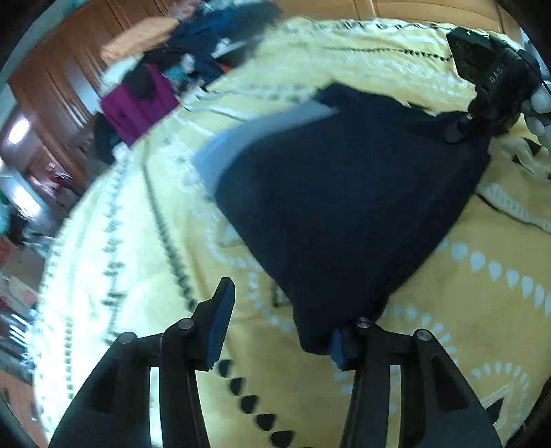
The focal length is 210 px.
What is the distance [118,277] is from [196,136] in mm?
359

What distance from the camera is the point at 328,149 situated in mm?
175

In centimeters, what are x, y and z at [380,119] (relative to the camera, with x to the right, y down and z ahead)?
(11.4, -12.0, 18.5)

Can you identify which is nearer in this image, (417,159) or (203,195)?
(417,159)

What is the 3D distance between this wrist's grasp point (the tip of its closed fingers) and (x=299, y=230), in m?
0.04

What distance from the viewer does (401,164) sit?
0.471 feet

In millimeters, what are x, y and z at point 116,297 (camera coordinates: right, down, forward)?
(-201, 85, 206)

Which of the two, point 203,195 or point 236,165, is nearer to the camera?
point 236,165

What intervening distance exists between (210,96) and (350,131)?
2.814 feet

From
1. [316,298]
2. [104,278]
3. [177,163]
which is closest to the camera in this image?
[316,298]

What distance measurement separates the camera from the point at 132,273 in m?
0.22

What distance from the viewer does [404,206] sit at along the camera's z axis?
0.405ft

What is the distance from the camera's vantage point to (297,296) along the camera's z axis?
0.370 feet

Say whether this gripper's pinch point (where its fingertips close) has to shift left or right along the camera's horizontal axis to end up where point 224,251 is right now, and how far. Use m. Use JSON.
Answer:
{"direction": "left", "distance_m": 0.046}

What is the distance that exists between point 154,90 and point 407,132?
1.47 metres

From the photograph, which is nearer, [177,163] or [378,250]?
[378,250]

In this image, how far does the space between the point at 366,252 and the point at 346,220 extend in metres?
0.03

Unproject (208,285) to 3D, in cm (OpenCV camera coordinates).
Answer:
(-5.7, 4.6, 17.2)

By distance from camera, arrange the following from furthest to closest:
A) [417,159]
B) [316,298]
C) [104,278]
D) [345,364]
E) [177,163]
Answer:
1. [177,163]
2. [104,278]
3. [417,159]
4. [316,298]
5. [345,364]

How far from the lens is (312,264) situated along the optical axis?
0.12 metres

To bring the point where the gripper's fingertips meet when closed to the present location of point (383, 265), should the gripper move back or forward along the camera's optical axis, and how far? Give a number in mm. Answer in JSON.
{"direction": "back", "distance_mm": 24}

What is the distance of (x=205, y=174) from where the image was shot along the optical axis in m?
0.21

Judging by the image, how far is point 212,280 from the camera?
0.17 m

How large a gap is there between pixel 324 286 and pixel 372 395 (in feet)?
0.23

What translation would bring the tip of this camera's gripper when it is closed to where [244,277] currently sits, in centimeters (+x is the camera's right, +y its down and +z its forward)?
(-2.4, 0.3, 3.6)

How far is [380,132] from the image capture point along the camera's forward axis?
0.570 feet

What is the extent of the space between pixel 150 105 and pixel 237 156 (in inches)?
52.56
